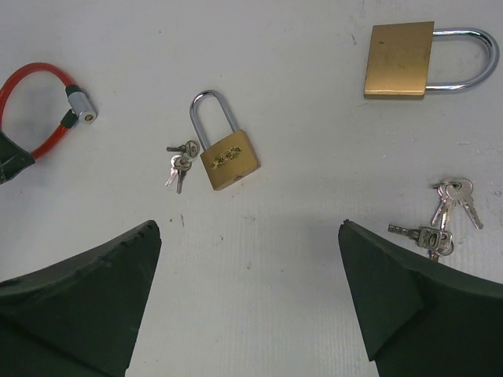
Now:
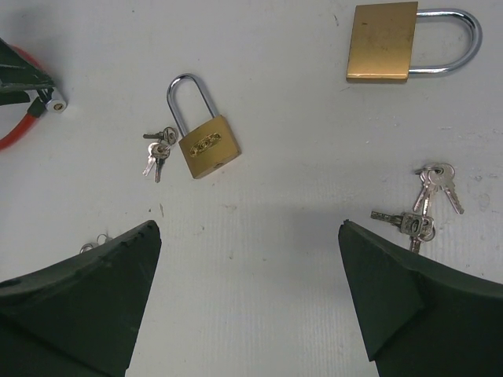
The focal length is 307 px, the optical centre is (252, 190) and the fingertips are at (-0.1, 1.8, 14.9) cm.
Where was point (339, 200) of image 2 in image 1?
[356, 214]
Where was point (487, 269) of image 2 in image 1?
out of view
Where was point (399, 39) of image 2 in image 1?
[416, 57]
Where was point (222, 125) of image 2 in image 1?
[242, 139]
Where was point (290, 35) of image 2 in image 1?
[309, 54]
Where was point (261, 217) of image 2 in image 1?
[279, 228]
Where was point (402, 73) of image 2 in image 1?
[418, 90]
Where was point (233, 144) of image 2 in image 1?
[252, 158]
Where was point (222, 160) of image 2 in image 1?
[241, 173]
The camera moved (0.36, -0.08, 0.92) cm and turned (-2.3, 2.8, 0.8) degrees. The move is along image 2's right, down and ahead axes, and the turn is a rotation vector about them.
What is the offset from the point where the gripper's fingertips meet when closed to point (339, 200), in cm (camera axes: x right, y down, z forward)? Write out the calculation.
Same point in image 1: (356, 214)
Lens distortion: small
Without the rotation = (356, 214) rotated by (2.3, -2.8, -0.8) degrees = (340, 200)
Disparity in x = 340 - 339 = 1 px, too small to triangulate
Estimated depth: about 27.6 cm
Right of the camera = (x - centre x) * depth / focal length = (339 - 252) * 27.6 / 307 = 7.8 cm
Down from the camera = (y - centre y) * depth / focal length = (200 - 190) * 27.6 / 307 = 0.9 cm
Offset = (right, down, depth) - fingertips = (7.8, 0.9, 27.6) - (-0.1, 1.8, 14.9) = (7.9, -0.9, 12.7) cm
Between the fingers? no
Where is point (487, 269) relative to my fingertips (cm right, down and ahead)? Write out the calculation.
Same point in image 1: out of view, so can't triangulate
Estimated depth: about 23.4 cm
Right of the camera: about 18.2 cm
Down from the camera: about 6.1 cm
Offset = (right, down, depth) - fingertips = (18.2, 6.1, 23.4) - (-0.1, 1.8, 14.9) = (18.3, 4.3, 8.5) cm
Between the fingers? no
